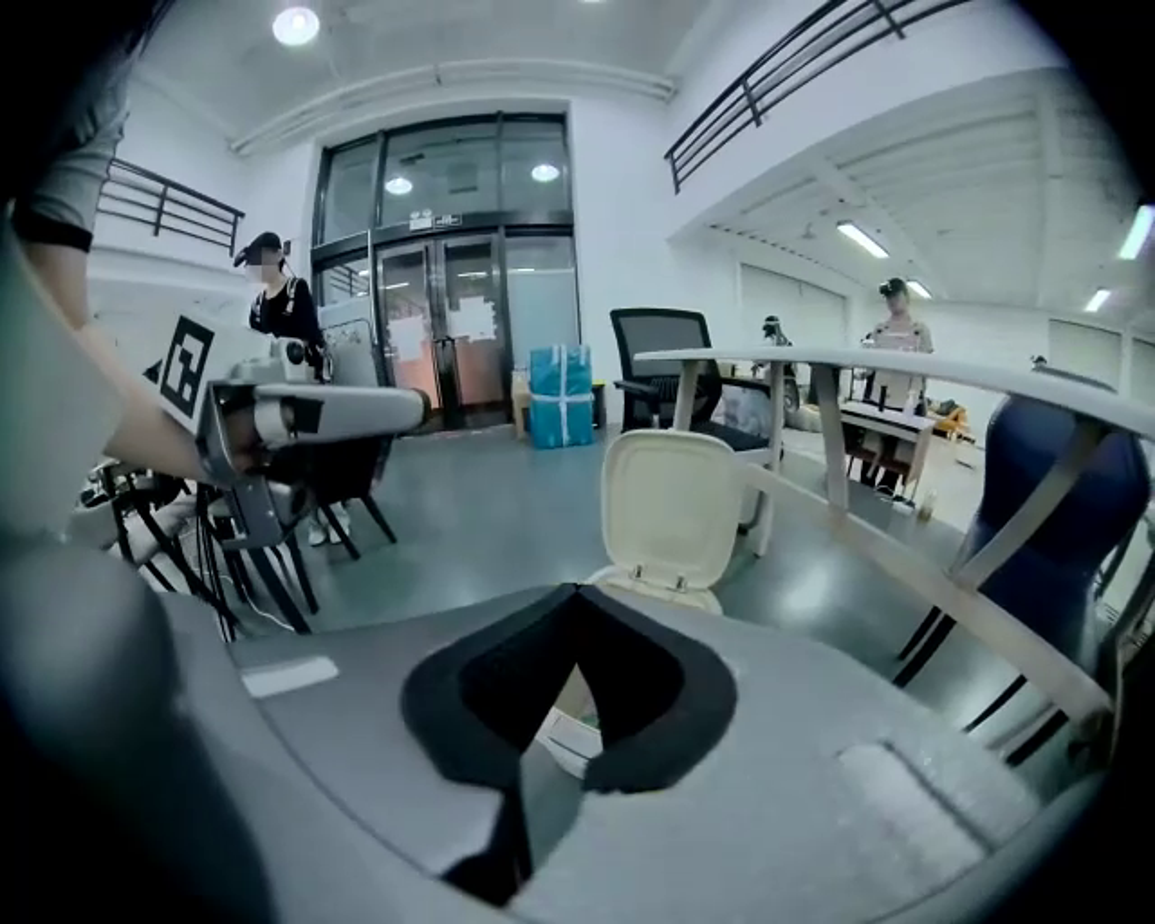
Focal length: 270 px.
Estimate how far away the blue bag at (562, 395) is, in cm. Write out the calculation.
Actual size: about 53.5 cm
Endpoints: (531, 397), (593, 395)
Size in the image = sqrt((593 - 531)^2 + (397 - 395)^2) = 62 px
Distance = focal length * actual size / size in the image = 270 * 53.5 / 62 = 233.0 cm
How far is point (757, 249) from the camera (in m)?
3.032
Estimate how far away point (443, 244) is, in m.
2.673
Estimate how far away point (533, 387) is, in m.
2.298
